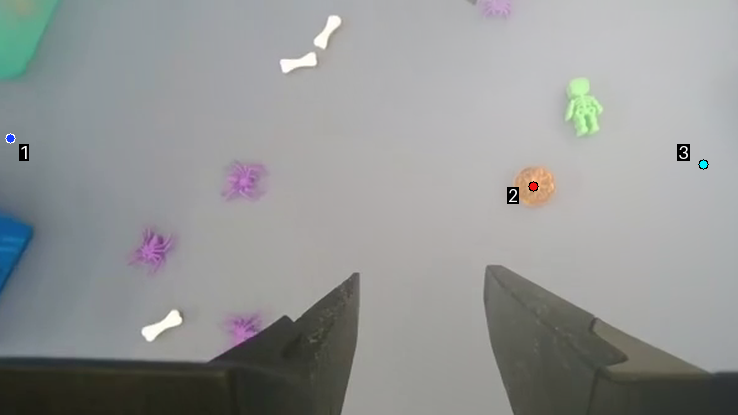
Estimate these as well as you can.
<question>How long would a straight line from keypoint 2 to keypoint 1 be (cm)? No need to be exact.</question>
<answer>37 centimeters</answer>
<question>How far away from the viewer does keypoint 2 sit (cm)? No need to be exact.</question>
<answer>23 centimeters</answer>
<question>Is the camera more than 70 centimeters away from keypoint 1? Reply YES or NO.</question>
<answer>NO</answer>
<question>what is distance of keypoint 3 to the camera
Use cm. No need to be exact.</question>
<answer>23 centimeters</answer>
